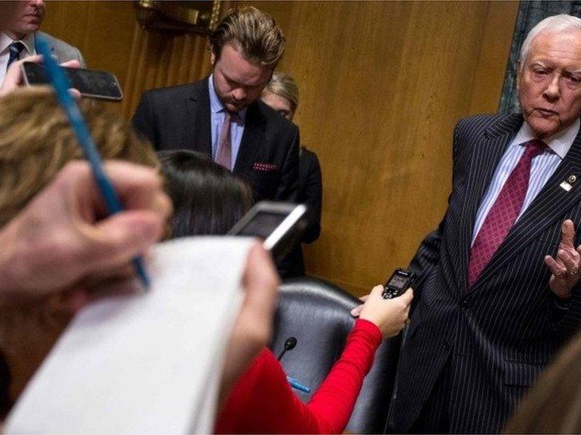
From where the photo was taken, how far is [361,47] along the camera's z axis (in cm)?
382

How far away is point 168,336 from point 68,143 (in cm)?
15

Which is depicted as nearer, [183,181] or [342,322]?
[183,181]

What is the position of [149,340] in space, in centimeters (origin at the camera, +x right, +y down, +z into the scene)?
(-7, 6, 53)

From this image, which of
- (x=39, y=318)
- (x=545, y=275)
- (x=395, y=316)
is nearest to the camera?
(x=39, y=318)

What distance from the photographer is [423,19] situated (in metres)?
3.71

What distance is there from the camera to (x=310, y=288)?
208cm

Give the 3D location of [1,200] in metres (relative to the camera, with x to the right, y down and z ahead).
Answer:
(-0.16, -0.01, 0.58)

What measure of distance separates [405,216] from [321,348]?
5.76 ft

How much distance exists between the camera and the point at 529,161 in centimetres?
234

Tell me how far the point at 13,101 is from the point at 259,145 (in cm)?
218

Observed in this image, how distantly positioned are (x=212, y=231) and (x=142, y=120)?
166 cm

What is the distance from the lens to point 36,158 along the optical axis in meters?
0.60

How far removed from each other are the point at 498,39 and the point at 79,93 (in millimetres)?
2562

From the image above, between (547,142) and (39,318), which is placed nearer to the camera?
(39,318)

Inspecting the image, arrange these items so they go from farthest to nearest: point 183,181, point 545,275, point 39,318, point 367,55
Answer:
point 367,55, point 545,275, point 183,181, point 39,318

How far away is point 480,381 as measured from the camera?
225 centimetres

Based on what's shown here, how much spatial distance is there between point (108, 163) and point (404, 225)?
3.23 meters

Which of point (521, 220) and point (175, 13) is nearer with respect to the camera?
point (521, 220)

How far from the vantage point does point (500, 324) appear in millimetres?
2227

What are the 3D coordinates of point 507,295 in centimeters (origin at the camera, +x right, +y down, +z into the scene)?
(47, 17, 222)

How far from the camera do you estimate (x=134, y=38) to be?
4.05 m

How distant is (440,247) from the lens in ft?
7.92
